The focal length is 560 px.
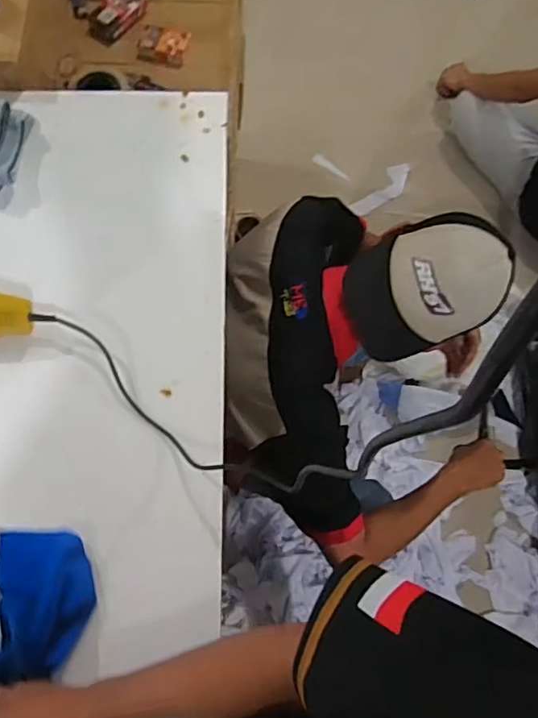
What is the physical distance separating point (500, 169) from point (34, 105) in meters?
1.398

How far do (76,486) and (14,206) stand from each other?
0.420m

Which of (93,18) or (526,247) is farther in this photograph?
(526,247)

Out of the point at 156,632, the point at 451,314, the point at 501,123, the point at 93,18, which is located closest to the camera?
the point at 156,632

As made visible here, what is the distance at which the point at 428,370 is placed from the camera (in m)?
1.530

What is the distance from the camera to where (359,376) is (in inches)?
62.33

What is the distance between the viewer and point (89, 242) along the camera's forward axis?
813 mm

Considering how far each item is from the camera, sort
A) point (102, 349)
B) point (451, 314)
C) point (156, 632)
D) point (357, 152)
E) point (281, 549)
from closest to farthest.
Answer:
point (156, 632) < point (102, 349) < point (451, 314) < point (281, 549) < point (357, 152)

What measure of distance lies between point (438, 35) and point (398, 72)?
0.220m

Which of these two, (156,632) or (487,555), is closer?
(156,632)

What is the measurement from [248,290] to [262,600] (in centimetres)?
78.5

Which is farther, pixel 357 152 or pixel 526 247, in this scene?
pixel 357 152

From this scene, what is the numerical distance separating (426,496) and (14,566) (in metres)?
0.697

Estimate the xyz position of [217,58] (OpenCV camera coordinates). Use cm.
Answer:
(-9.7, -51.5, 105.8)

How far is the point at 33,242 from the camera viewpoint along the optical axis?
799 millimetres

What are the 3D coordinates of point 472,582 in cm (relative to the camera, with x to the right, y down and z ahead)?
(51.1, 57.3, 142.9)

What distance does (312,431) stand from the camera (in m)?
0.911

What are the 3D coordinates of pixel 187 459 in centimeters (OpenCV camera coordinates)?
(-10.5, 12.9, 69.2)

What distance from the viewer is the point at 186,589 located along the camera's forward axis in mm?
640

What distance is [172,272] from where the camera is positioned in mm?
796

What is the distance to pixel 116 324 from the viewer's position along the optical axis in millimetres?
767

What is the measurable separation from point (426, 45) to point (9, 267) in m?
1.894

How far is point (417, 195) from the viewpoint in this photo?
1951 millimetres
